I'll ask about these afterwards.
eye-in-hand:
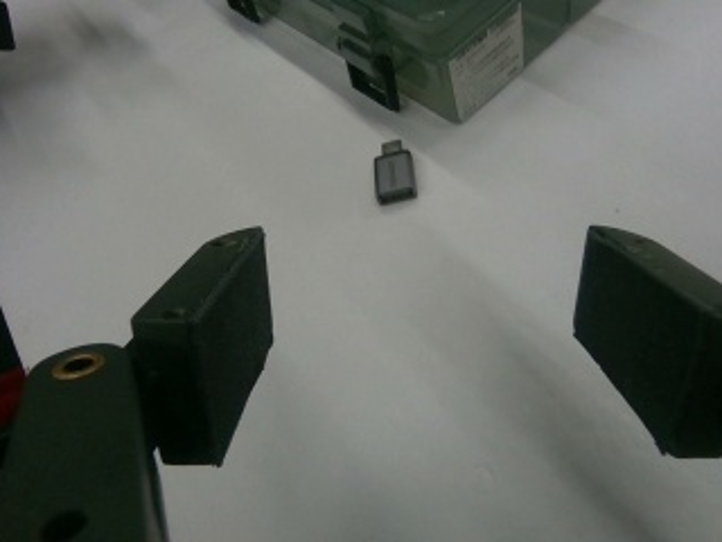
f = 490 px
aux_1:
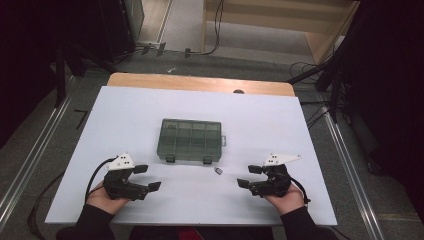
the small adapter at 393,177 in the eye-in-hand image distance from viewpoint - 17.8 centimeters
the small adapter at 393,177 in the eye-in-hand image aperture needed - 1.4 centimeters
